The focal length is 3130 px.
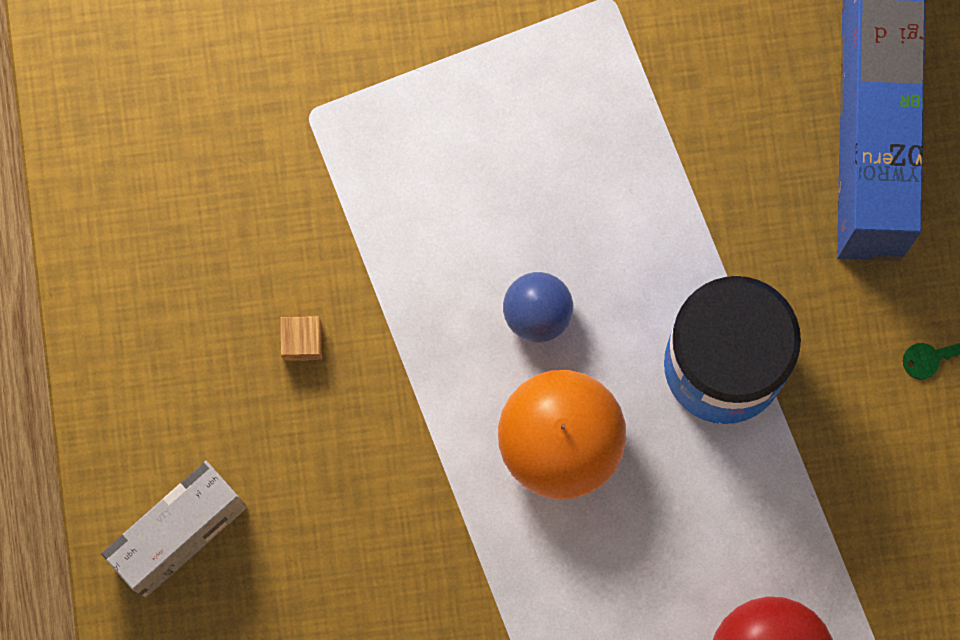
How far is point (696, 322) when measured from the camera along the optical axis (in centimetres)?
180.0

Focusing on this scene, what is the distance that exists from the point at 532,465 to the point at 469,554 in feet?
0.283

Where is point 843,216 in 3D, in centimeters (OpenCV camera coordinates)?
(21.9, -6.2, 188.6)

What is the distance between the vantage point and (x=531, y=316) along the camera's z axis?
1.872m

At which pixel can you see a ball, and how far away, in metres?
(538, 307), 1.871 metres

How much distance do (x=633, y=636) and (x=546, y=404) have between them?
158 mm

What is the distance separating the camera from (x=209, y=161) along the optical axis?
1930mm

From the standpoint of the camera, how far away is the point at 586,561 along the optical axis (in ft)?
6.200

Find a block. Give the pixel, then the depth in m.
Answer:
(301, 338), 1.889 m

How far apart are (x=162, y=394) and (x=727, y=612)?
1.207 feet

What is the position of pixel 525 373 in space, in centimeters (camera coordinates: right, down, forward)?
(2.8, 3.3, 190.8)

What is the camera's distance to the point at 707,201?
6.309 ft

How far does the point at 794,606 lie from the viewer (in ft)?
6.013

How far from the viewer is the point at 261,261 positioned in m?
1.920

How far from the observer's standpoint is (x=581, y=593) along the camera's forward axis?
188.7 centimetres

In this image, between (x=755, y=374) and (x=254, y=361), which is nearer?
(x=755, y=374)

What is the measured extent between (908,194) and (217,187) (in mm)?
425
